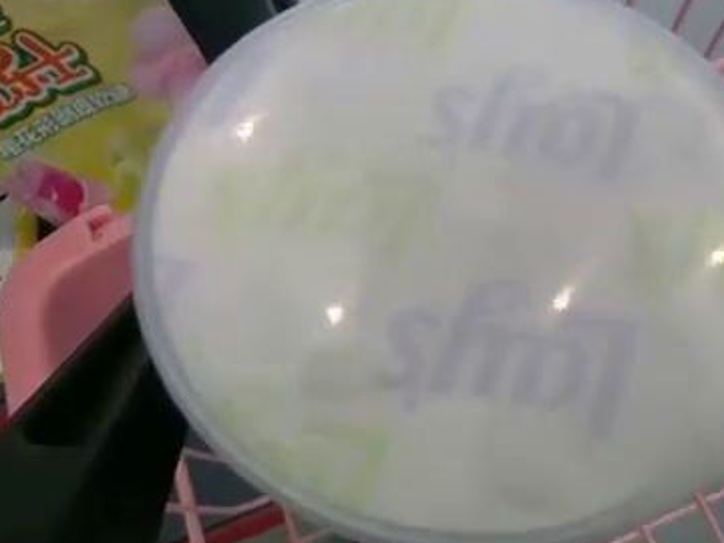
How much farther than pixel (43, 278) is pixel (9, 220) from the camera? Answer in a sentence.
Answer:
The additional distance from the camera to pixel (9, 220), beyond pixel (43, 278), is 26.2cm.
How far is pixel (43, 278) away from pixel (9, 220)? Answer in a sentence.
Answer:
From pixel (43, 278) to pixel (9, 220) it is 29.9cm.
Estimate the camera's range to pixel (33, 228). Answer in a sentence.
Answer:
Pixel (33, 228) is at a depth of 44.5cm.
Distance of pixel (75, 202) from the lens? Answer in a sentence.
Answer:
Pixel (75, 202) is at a depth of 38.5cm.
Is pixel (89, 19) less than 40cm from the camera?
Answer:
Yes.
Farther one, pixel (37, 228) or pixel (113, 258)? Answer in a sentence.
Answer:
Of the pair pixel (37, 228) and pixel (113, 258), the one farther out is pixel (37, 228).
